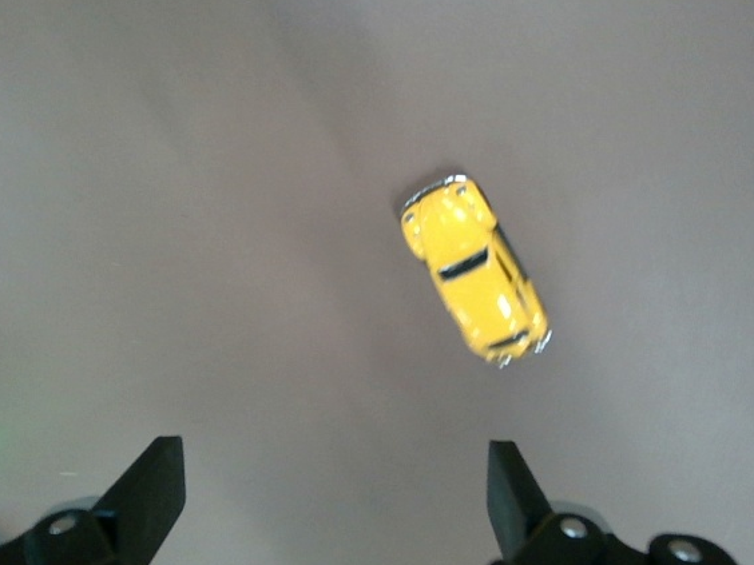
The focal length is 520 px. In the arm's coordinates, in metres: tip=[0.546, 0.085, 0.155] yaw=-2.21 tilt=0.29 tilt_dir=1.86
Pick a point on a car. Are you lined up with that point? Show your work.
Car: at (477, 289)
Spot straight below the gripper: (399, 275)
Gap right in the picture ≈ 0.045 m
Gap up in the picture ≈ 0.008 m, ignoring height (the point only appears below the landing spot because of the viewpoint)
Picture right, in the arm's axes = (cos(yaw), sin(yaw)) = (cos(-2.21), sin(-2.21)) = (-0.597, -0.803)
Picture up, in the arm's axes = (-sin(yaw), cos(yaw)) = (0.803, -0.597)
Move = gap right × picture right + gap up × picture up = 0.045 × (-0.597, -0.803) + 0.008 × (0.803, -0.597) = (-0.020, -0.041) m
Goal = tip + move = (0.546, 0.085) + (-0.020, -0.041) = (0.526, 0.044) m
Length of the move = √((-0.020)² + (-0.041)²) = 0.046 m
Lined up (within 0.02 m)? 0.046 ≥ 0.02, so no
